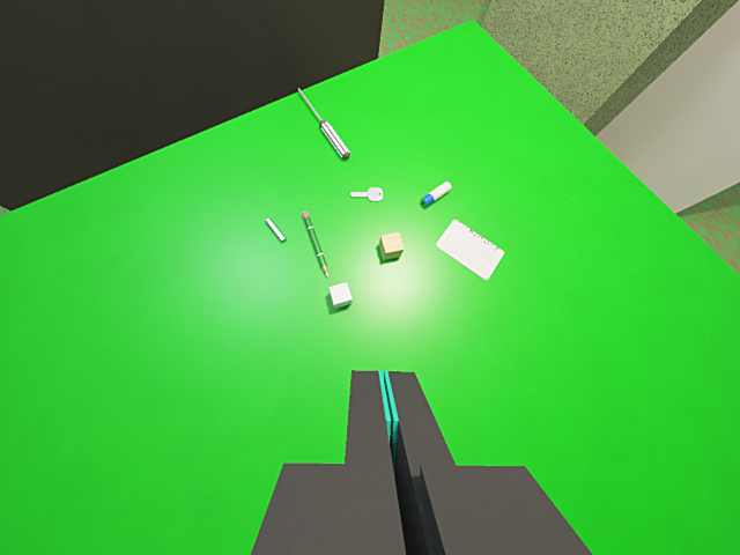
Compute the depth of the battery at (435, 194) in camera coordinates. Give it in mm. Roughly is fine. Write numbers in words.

Four hundred thirty-three millimetres

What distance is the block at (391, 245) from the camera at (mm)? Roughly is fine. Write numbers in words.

Three hundred eighty-nine millimetres

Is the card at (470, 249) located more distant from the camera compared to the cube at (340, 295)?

Yes

